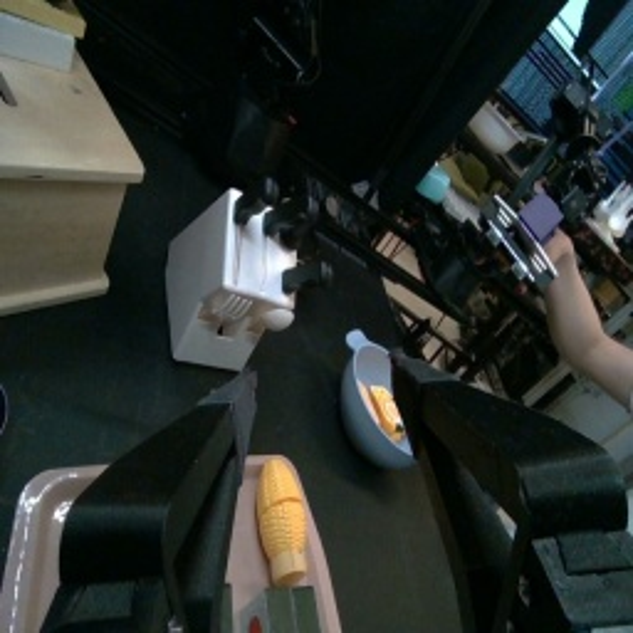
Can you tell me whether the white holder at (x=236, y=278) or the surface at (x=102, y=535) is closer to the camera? The surface at (x=102, y=535).
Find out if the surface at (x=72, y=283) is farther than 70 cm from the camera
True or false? False.
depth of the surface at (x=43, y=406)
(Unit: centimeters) 25.9 cm.
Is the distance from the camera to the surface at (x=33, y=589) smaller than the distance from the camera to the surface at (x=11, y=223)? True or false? True.
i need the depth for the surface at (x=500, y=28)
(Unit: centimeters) 74.5 cm.
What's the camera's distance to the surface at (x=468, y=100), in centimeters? 79.2 cm.
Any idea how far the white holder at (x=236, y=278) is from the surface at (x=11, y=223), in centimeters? 14.4 cm.
